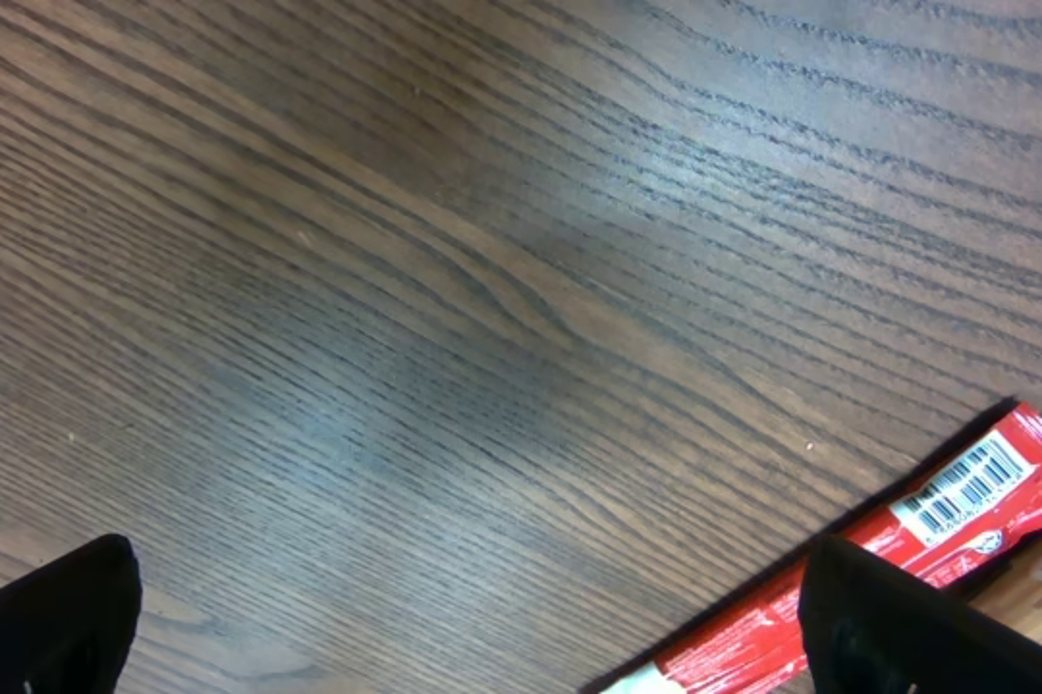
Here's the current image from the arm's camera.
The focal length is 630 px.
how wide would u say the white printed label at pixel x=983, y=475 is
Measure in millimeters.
Just about 15 millimeters.
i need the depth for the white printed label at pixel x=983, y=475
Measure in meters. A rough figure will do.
About 0.16 meters from the camera.
